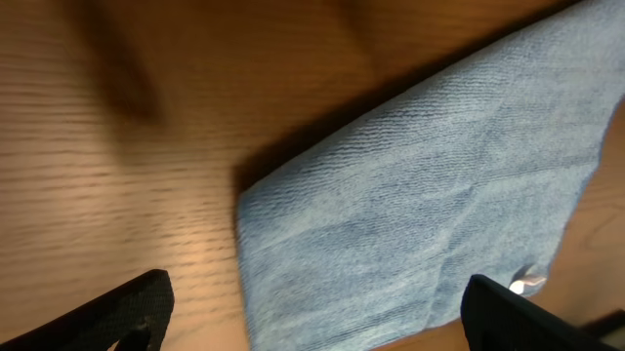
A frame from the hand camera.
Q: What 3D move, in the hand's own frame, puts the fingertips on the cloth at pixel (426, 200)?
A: 7.2cm to the right / 3.2cm down / 10.5cm forward
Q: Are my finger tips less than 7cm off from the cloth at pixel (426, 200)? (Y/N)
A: N
